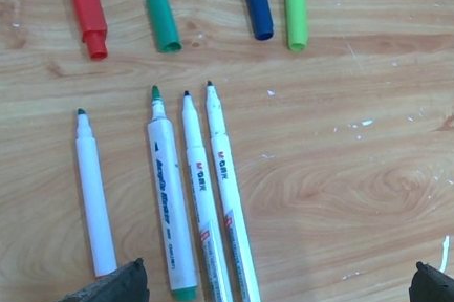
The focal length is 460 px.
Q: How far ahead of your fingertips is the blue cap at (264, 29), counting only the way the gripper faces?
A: 0.176 metres
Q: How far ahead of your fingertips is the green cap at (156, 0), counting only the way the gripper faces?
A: 0.161 metres
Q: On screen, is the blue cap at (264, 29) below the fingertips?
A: No
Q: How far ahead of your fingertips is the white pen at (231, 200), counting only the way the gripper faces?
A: 0.080 metres
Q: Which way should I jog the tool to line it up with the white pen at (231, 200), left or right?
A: Left
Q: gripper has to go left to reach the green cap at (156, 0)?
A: Yes
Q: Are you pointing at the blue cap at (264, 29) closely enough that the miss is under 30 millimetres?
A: Yes
